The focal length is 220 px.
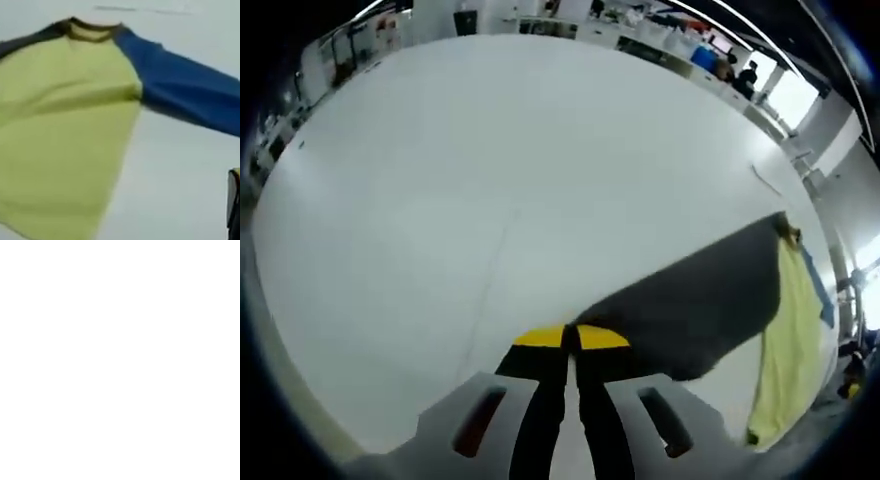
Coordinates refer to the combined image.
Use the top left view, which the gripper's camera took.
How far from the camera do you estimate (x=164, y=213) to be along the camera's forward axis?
0.715ft

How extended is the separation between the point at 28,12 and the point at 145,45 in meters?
0.447

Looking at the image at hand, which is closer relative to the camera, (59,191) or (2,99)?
(59,191)

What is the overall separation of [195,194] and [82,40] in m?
0.365

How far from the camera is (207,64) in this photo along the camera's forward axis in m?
0.361

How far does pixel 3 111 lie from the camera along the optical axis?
32.6 cm

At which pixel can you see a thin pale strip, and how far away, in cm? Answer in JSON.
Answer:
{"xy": [151, 9], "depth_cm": 52.0}

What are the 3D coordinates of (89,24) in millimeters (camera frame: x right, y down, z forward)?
(-66, -209, 454)

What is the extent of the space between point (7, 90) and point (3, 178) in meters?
0.176

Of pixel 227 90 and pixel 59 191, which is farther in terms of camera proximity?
pixel 227 90

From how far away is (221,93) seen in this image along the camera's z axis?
30.8cm

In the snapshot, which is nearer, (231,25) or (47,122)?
(47,122)

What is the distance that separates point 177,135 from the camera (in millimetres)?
279

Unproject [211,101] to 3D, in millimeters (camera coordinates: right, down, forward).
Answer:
(132, -23, 303)

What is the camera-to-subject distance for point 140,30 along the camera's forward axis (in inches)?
17.77

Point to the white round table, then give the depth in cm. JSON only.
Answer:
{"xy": [230, 35], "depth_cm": 41.5}

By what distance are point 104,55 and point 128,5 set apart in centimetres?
24.7

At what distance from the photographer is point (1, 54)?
1.454 feet

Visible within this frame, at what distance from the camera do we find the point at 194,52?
0.387 metres
